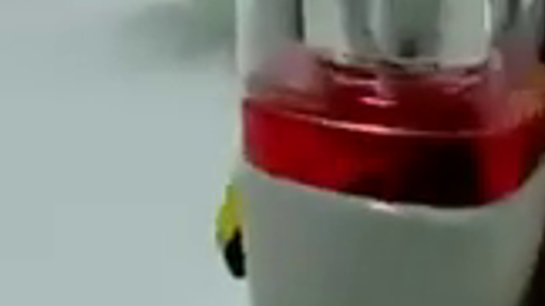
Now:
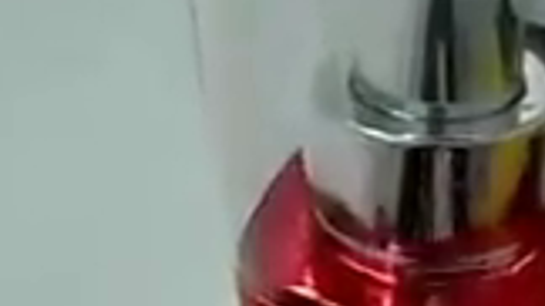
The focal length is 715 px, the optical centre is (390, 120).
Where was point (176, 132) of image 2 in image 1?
[103, 250]
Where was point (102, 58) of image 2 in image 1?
[68, 187]
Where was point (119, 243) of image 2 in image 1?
out of view
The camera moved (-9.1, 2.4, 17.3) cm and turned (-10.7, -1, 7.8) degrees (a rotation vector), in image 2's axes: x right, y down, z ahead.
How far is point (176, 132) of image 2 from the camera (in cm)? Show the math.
Same point in image 1: (103, 250)
Lens distortion: too large to triangulate
Estimated depth ≈ 32.7 cm
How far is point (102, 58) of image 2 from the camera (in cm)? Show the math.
Same point in image 1: (68, 187)
Lens distortion: too large to triangulate
Estimated depth ≈ 39.4 cm
